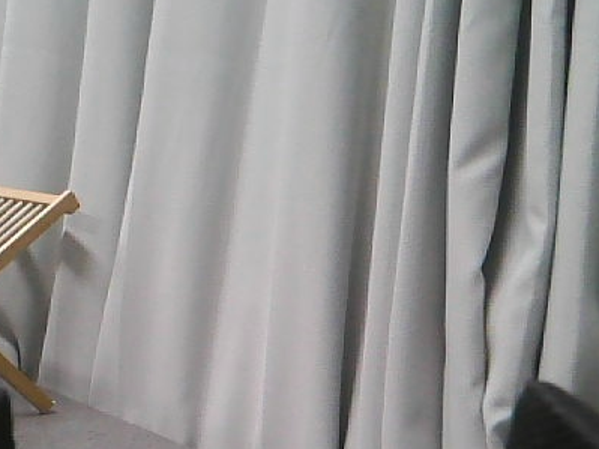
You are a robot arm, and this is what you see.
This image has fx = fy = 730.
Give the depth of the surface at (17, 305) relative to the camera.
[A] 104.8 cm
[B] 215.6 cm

[A] 104.8 cm

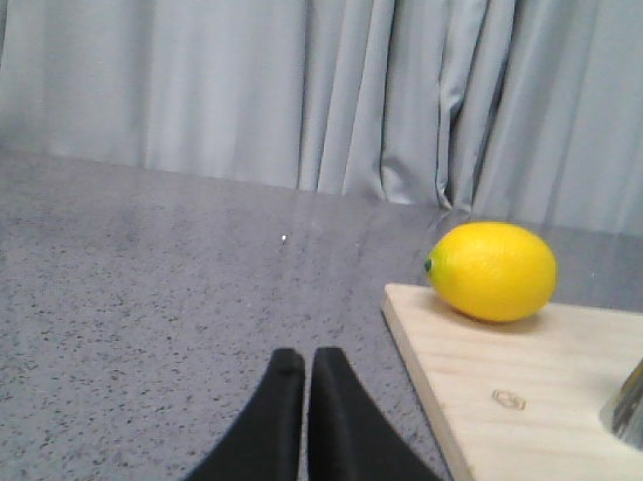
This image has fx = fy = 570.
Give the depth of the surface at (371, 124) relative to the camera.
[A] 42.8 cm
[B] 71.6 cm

[B] 71.6 cm

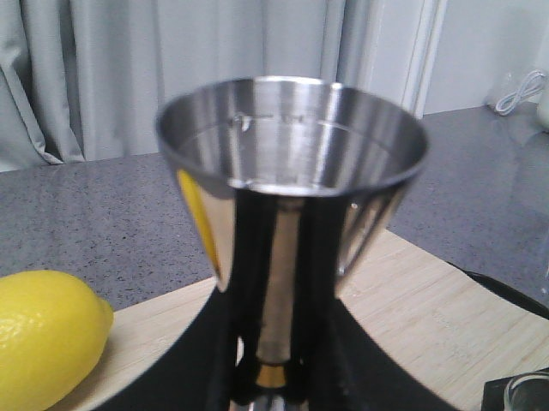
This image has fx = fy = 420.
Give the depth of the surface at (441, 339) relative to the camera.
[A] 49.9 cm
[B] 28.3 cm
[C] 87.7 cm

[B] 28.3 cm

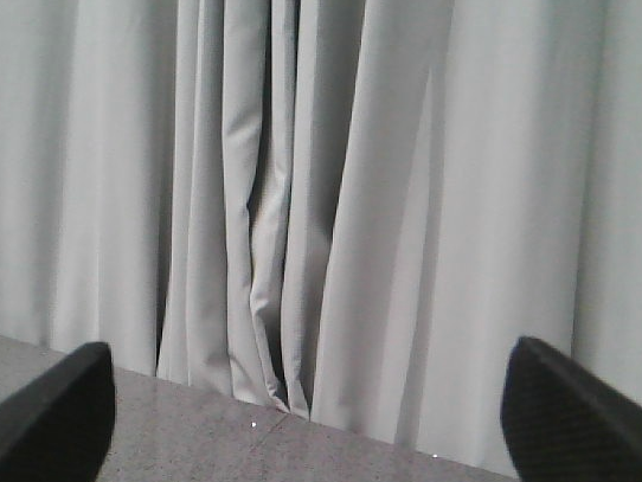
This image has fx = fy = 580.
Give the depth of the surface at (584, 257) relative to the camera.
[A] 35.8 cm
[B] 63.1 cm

[B] 63.1 cm

